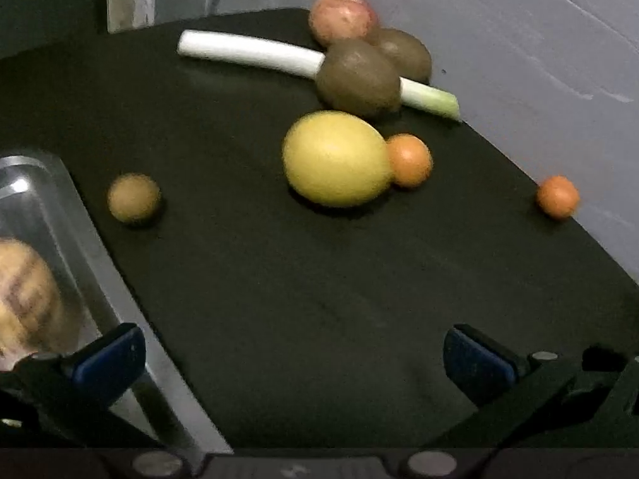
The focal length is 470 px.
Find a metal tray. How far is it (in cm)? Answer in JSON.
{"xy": [38, 188], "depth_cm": 24.4}
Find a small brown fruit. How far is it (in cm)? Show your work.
Location: (134, 199)
Edges: (134, 173), (134, 225)
Size in pixels = 225 - 173 = 52 px
True size ~ 2.8 cm
Distance = focal length * true size / size in pixels = 470 * 2.8 / 52 = 25.3 cm
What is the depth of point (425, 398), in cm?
20.8
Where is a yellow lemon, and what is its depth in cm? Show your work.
Location: (334, 158)
Edges: (283, 168), (387, 149)
Size in pixels = sqrt((387 - 283)**2 + (168 - 149)**2) = 106 px
True size ~ 5.9 cm
Distance = focal length * true size / size in pixels = 470 * 5.9 / 106 = 26.2 cm
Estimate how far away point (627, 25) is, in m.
0.246
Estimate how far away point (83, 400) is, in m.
0.079
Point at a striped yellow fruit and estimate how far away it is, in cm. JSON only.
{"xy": [2, 300], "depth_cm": 15.2}
